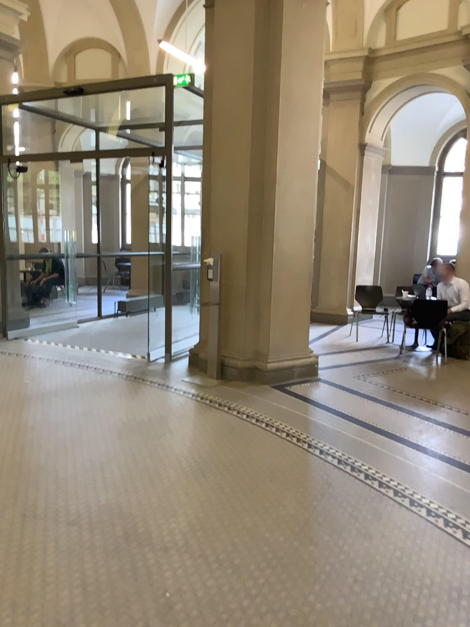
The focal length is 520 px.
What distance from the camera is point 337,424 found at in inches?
172

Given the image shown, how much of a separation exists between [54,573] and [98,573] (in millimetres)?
196

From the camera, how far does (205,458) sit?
11.8 ft

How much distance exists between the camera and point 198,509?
114 inches

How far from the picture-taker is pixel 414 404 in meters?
4.90

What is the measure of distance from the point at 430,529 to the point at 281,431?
1.54 metres

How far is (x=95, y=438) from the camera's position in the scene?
12.7 feet

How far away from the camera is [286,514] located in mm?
2887

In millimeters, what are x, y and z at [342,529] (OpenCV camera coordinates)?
(565, 1150, 2754)

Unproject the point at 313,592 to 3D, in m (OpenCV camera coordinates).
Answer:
(0.34, 1.22, 2.26)

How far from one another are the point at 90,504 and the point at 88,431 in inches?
44.5

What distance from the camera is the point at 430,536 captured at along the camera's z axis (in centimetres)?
272

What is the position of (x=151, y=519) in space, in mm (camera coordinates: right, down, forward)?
(-453, 1115, 2797)

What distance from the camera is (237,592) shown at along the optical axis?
2.25 m

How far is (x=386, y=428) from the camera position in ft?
14.0
